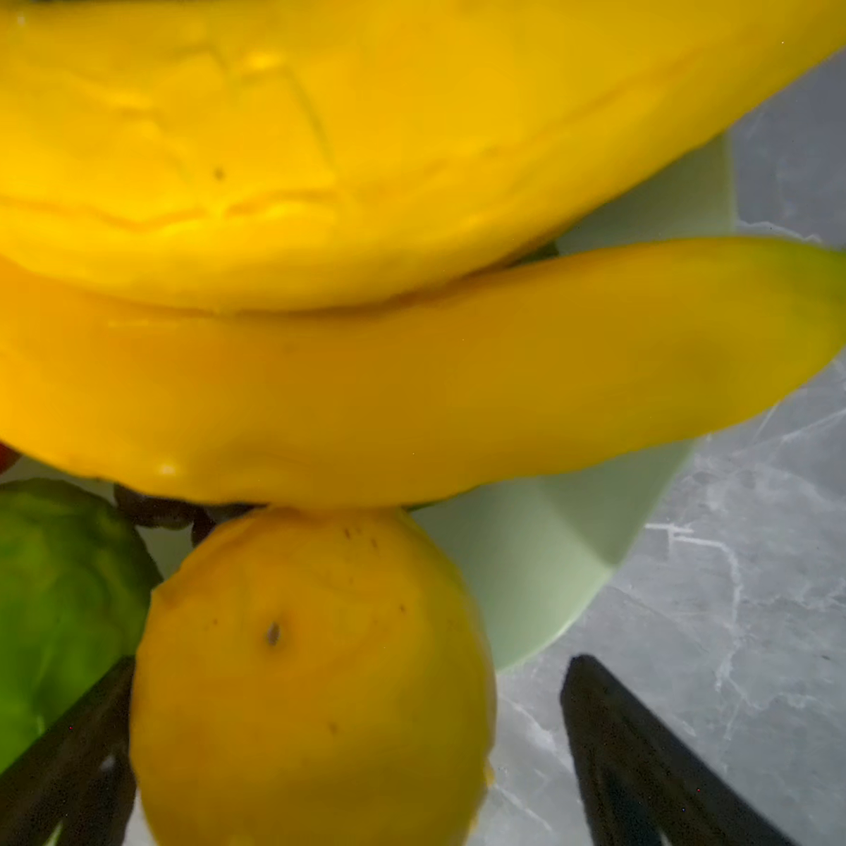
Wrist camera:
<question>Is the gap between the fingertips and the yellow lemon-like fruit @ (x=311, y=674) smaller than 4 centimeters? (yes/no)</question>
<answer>Yes.</answer>
